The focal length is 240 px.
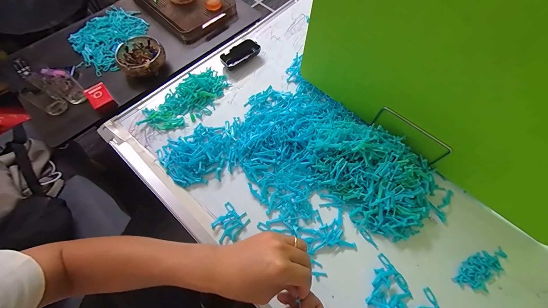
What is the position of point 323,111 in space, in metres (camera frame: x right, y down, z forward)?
(0.112, -0.097, 0.540)

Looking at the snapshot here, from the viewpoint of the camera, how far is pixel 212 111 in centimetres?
55.7

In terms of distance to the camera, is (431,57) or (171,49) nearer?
(431,57)

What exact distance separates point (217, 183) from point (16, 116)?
122.0cm

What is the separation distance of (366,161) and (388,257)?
177mm

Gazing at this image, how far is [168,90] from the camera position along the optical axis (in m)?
0.571

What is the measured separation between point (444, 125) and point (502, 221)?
0.221 metres

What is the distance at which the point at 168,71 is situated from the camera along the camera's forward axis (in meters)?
0.765

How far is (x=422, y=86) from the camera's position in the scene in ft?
1.754

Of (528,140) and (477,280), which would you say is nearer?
(477,280)

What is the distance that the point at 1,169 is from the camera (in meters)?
0.615

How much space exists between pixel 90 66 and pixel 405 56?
954 mm

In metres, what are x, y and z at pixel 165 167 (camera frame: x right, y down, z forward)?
(-0.219, 0.027, 0.476)

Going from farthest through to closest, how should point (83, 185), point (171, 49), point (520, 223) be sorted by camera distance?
point (171, 49)
point (83, 185)
point (520, 223)

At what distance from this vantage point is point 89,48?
2.630 ft

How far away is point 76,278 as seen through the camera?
31.0 centimetres

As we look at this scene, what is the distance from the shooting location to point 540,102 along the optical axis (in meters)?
0.440

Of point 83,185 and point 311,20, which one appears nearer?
point 311,20

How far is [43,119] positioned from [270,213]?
0.776 metres

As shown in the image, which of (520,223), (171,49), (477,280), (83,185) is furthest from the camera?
(171,49)

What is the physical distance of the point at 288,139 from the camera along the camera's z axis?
0.498 m

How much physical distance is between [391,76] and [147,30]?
830 mm

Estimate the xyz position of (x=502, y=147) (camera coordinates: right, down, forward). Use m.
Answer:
(0.465, -0.012, 0.479)
